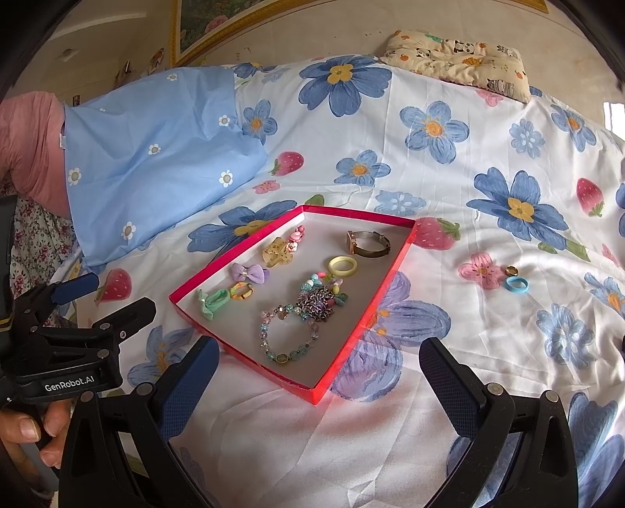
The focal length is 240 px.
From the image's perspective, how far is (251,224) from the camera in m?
0.48

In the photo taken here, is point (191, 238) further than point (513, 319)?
Yes

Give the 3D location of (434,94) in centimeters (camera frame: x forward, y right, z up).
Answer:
(44.0, 30.1, 44.3)

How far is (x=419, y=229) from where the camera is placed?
1.347 ft

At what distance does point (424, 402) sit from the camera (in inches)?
5.94

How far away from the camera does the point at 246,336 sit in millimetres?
227

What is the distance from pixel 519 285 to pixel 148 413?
0.39 m

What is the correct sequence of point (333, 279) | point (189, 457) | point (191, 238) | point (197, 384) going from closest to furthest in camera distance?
point (197, 384), point (189, 457), point (333, 279), point (191, 238)

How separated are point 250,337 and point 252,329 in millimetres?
11

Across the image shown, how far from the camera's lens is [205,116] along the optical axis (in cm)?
67.4

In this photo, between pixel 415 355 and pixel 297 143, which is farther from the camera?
pixel 297 143

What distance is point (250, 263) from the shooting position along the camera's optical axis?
34.1 centimetres

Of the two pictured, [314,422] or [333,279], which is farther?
[333,279]

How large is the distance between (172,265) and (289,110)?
0.57 metres

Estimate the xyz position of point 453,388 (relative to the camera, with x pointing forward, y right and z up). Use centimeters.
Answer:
(6.8, 4.9, -4.3)

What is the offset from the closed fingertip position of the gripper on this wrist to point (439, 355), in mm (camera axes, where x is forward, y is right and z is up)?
(-47, 47, 2)

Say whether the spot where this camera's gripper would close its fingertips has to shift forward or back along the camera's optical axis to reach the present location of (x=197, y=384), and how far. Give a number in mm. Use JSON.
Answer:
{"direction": "back", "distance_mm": 53}

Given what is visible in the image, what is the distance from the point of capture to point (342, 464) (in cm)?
11.7

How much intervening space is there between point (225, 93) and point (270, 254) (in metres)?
0.78

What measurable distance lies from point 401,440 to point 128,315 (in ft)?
0.65

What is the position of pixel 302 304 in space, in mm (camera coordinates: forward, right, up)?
(246, -14, -38)

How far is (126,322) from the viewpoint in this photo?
0.362 feet

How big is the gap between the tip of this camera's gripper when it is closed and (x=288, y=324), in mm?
111

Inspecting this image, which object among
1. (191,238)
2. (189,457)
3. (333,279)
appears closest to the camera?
(189,457)

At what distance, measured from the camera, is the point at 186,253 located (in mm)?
415

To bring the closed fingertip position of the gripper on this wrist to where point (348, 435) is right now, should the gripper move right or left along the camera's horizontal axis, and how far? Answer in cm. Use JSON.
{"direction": "right", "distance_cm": 2.1}

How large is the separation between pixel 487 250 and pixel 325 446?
36.2 cm
